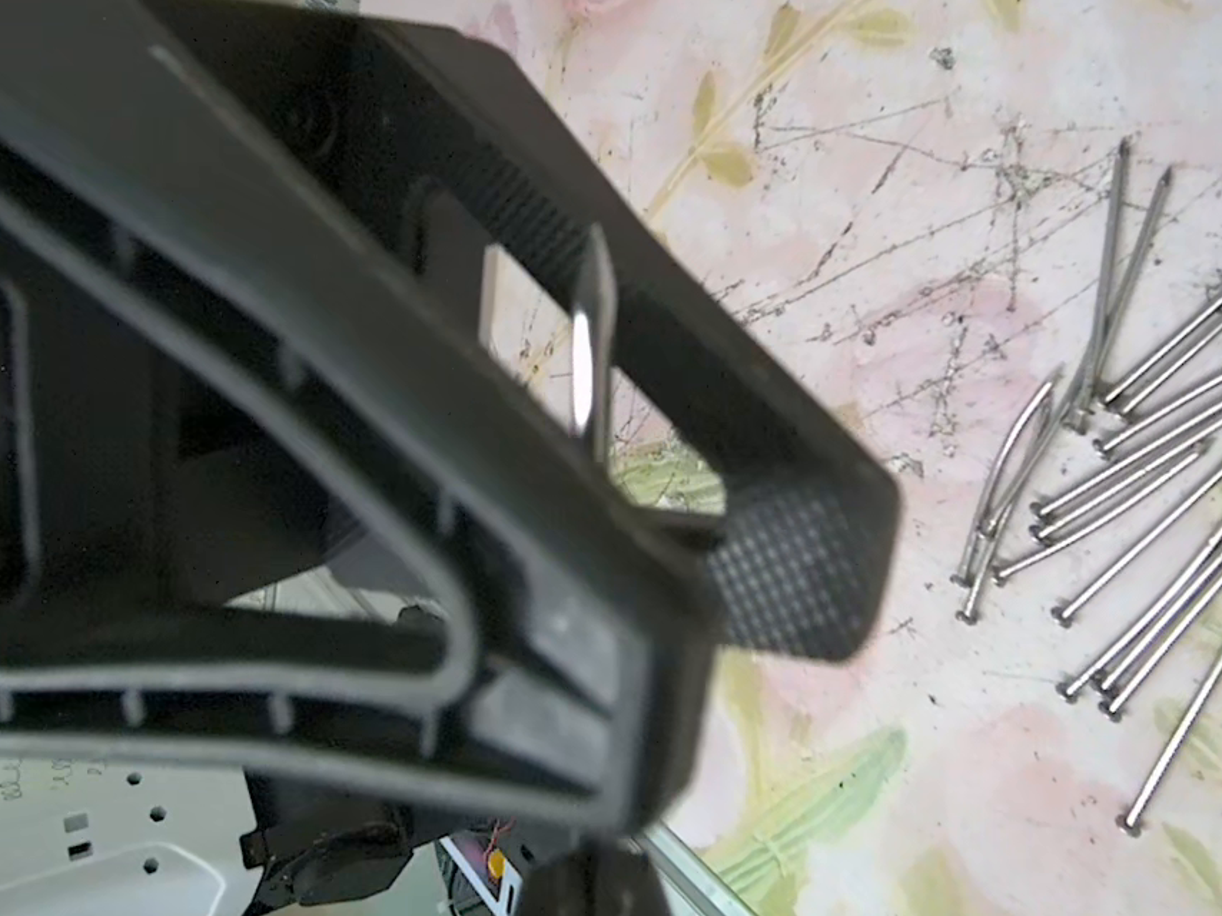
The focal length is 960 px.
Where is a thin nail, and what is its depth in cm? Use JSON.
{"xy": [1186, 461], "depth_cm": 26.7}
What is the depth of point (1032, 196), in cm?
29.9
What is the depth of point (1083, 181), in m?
0.288
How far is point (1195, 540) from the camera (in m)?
0.267
